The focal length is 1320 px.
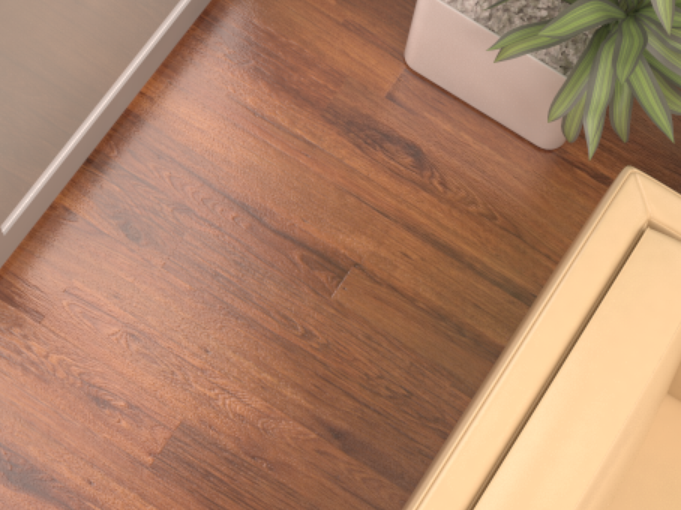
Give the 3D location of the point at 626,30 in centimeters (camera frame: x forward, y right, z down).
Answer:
(246, 52, -41)

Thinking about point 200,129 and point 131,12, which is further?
point 200,129

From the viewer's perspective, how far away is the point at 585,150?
305cm

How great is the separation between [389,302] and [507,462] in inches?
38.6

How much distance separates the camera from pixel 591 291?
6.75 feet

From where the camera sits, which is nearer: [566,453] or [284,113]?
[566,453]

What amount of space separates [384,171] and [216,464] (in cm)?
76

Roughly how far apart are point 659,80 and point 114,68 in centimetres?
112

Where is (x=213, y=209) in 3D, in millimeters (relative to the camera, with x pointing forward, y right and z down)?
(2924, -277, -98)

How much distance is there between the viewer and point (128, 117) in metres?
2.99

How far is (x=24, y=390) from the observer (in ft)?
8.99

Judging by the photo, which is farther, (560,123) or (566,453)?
(560,123)

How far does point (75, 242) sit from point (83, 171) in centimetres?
17

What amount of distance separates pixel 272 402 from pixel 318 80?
77 cm

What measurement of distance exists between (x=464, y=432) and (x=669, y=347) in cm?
34

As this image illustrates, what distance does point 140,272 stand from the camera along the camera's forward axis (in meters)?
2.86

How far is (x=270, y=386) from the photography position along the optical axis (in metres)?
2.79

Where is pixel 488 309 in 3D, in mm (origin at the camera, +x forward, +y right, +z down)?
(2890, 323, 120)

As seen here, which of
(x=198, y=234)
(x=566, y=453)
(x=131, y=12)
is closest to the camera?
(x=566, y=453)

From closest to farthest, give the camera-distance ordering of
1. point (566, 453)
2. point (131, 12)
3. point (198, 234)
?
point (566, 453)
point (131, 12)
point (198, 234)

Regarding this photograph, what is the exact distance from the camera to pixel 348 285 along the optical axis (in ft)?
9.46

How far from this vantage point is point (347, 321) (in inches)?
112

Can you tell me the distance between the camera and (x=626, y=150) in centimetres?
306
